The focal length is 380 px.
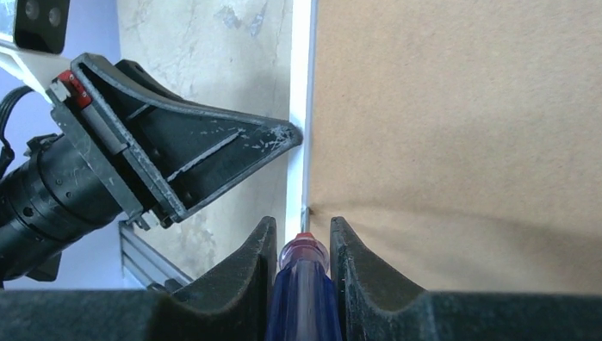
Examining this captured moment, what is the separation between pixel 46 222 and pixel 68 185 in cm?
2.8

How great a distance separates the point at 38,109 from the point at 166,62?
0.224 metres

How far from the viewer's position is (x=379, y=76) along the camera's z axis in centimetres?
19.1

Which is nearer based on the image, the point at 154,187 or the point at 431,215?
the point at 431,215

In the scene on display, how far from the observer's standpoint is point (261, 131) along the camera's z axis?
0.708ft

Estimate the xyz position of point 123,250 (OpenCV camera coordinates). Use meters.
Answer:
(-0.286, 0.129, 0.600)

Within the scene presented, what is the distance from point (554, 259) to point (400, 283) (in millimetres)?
92

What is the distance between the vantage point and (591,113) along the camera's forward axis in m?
0.124

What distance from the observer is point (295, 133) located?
0.721ft

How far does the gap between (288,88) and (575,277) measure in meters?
0.191

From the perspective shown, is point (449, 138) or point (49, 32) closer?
point (449, 138)

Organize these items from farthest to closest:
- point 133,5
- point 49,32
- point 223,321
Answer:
point 133,5 > point 49,32 > point 223,321

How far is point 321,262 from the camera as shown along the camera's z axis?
135mm

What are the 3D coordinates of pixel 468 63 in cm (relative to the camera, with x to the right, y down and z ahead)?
(6.9, -4.4, 15.5)

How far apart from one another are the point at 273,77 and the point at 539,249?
0.195 metres

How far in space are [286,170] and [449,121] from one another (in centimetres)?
12.7

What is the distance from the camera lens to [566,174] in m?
0.131

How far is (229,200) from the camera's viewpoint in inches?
13.07

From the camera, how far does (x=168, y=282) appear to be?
1.468 ft

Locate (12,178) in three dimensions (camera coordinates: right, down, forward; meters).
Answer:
(-0.167, 0.005, 0.218)

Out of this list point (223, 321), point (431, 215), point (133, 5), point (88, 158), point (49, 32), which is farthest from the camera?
point (133, 5)

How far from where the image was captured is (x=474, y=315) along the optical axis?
3.2 cm

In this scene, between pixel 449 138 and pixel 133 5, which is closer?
pixel 449 138
